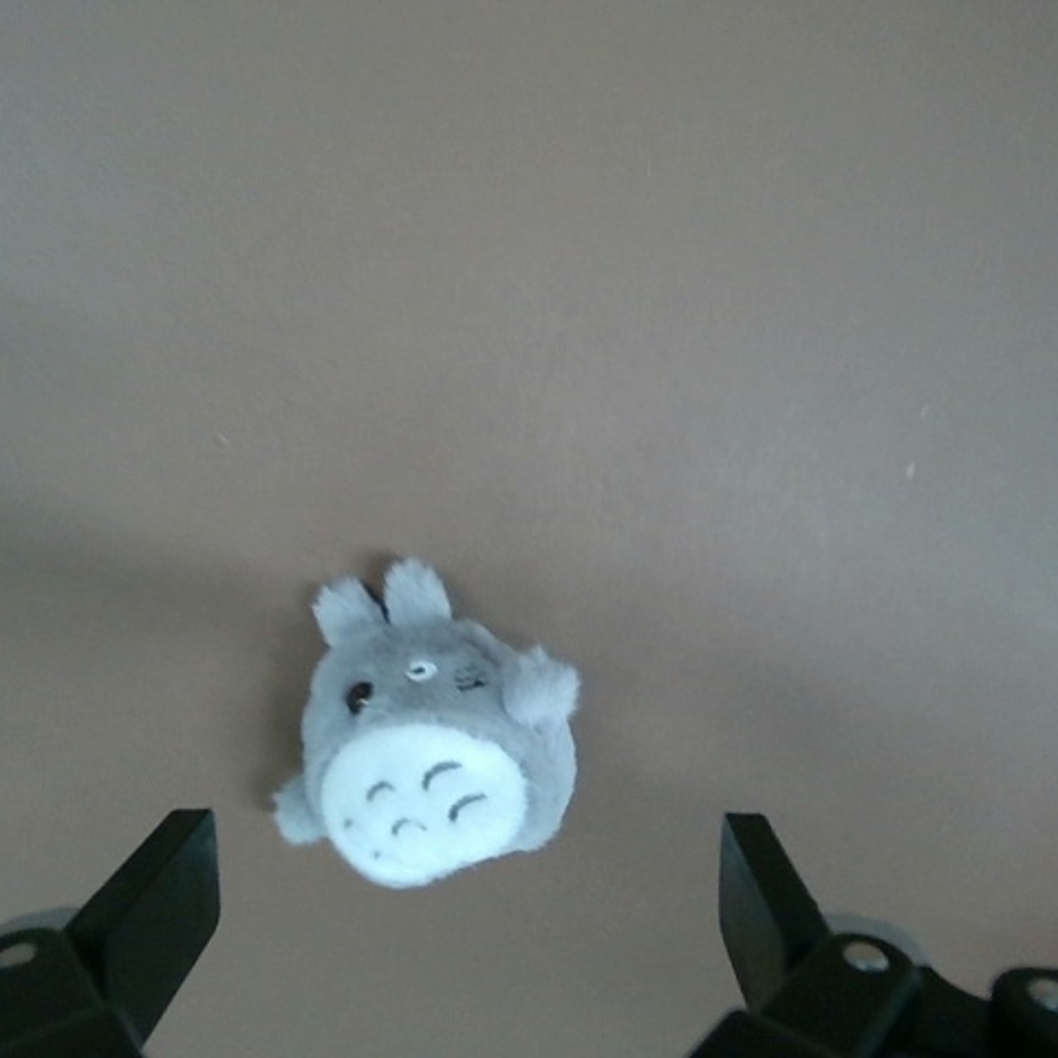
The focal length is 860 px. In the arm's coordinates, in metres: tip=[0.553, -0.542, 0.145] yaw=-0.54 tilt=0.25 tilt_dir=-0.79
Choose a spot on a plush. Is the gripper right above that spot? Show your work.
Plush: pixel (439, 750)
Spot straight below the gripper: (419, 725)
Gap right in the image ≈ 0.005 m
Gap up in the image ≈ -0.006 m
Image right, in the arm's axes = (cos(yaw), sin(yaw)) = (cos(-0.54), sin(-0.54)) = (0.858, -0.514)
Image up, in the arm's axes = (-sin(yaw), cos(yaw)) = (0.514, 0.858)
Move = gap right × image right + gap up × image up = 0.005 × (0.858, -0.514) + (-0.006) × (0.514, 0.858) = (0.001, -0.008) m
New position = tip + move = (0.553, -0.542) + (0.001, -0.008) = (0.554, -0.550) m
Distance to move = √(0.001² + (-0.008)²) = 0.008 m
Lined up (within 0.02 m)? 0.008 < 0.02, so yes
